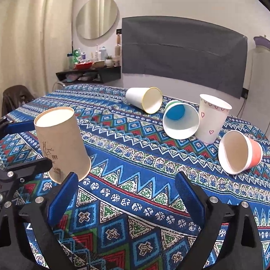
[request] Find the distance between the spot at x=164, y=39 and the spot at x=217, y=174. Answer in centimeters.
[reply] approx 112.7 centimeters
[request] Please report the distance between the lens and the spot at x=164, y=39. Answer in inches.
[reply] It's roughly 33.8 inches from the lens.
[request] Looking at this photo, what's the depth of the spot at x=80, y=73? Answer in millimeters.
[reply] I'd say 1061 millimeters.
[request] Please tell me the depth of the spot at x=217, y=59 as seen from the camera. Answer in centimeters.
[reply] Depth: 75.8 centimeters.
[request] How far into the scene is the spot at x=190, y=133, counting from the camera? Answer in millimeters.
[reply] 249 millimeters from the camera.
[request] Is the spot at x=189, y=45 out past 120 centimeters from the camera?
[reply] no
